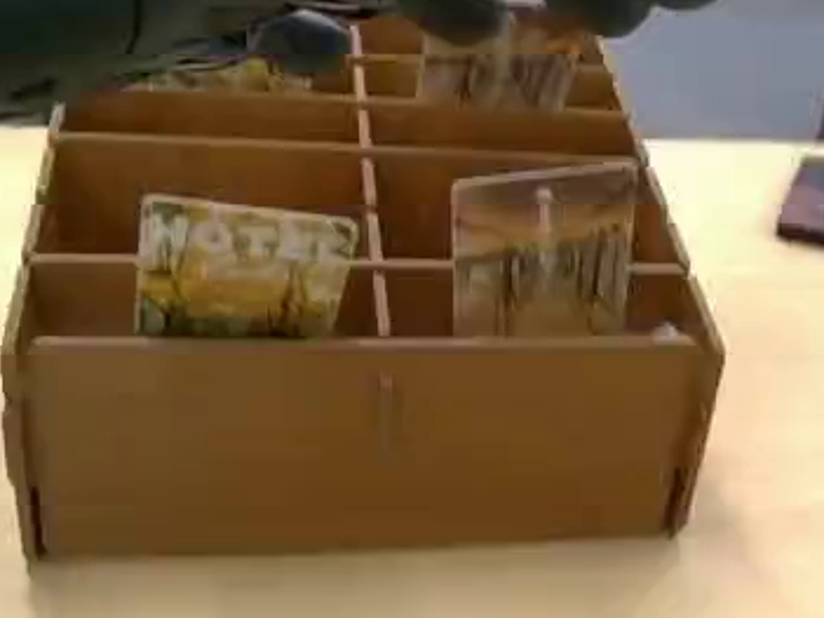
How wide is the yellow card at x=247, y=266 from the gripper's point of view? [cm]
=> The yellow card at x=247, y=266: about 5.7 centimetres.
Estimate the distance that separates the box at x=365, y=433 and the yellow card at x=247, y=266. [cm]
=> Close to 6.3 centimetres.
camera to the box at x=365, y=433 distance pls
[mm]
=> About 300 millimetres.
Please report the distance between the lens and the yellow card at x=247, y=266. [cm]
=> It's roughly 27.5 centimetres from the lens.
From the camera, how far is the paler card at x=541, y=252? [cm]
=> The camera is 30.6 centimetres from the paler card at x=541, y=252.
